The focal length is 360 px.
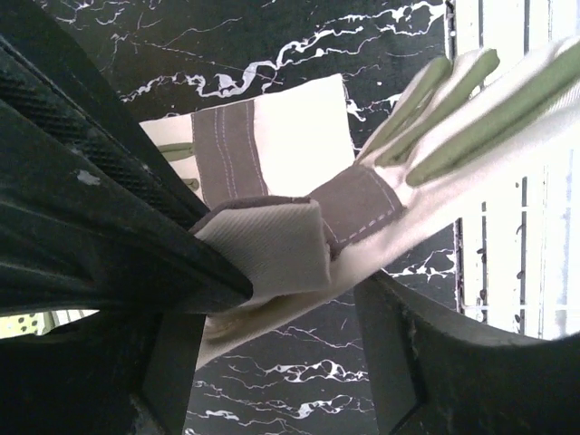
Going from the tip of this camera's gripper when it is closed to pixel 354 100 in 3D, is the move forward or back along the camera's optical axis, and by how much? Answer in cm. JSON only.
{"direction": "forward", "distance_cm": 16.5}

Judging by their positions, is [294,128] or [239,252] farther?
[294,128]

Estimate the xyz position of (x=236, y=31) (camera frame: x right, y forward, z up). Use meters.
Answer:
(-0.044, 0.334, 0.179)

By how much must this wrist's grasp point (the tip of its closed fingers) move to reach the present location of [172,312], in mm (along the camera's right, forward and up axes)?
(-27, -61, -4)

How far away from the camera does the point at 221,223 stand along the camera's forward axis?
7.7cm

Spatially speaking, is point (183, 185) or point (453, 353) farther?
point (183, 185)

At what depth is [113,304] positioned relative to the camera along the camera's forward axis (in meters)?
0.083

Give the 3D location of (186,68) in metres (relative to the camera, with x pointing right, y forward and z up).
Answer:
(-0.099, 0.362, 0.156)

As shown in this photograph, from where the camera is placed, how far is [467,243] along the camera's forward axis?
0.316m

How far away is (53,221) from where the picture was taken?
0.063 metres

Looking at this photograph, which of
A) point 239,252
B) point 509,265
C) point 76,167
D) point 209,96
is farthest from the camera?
point 209,96

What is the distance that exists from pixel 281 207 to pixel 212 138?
30.4 centimetres

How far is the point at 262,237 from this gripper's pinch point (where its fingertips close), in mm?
70

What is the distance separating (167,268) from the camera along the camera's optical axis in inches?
2.93

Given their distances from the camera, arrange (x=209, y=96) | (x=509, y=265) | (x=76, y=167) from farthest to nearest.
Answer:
(x=209, y=96), (x=509, y=265), (x=76, y=167)

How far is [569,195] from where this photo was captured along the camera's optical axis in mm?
278

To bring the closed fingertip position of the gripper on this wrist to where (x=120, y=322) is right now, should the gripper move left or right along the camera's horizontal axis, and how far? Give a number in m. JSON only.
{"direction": "left", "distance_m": 0.036}

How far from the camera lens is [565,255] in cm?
29.1

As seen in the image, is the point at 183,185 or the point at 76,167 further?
the point at 183,185

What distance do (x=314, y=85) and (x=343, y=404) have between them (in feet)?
1.158

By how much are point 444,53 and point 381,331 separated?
0.850 feet

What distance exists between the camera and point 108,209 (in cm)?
6.3

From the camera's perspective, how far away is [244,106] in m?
0.347

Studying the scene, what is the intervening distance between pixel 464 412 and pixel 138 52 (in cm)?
42.3

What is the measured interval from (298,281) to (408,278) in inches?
11.09

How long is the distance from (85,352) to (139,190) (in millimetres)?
32

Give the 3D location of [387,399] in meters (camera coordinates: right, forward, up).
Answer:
(0.030, 0.102, -0.052)
